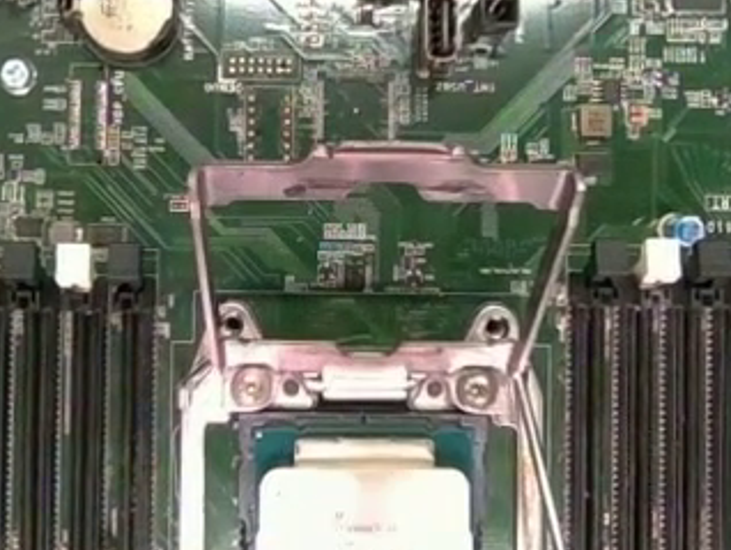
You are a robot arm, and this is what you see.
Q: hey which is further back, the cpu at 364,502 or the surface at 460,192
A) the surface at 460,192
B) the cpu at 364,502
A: B) the cpu at 364,502
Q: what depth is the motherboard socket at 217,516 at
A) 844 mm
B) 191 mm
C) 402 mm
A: B) 191 mm
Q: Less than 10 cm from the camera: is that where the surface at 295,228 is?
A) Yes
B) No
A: B) No
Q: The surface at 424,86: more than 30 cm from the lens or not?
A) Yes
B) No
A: B) No
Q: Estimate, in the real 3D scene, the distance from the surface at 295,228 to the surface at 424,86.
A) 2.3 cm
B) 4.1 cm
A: B) 4.1 cm
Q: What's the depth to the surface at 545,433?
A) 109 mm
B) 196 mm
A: B) 196 mm
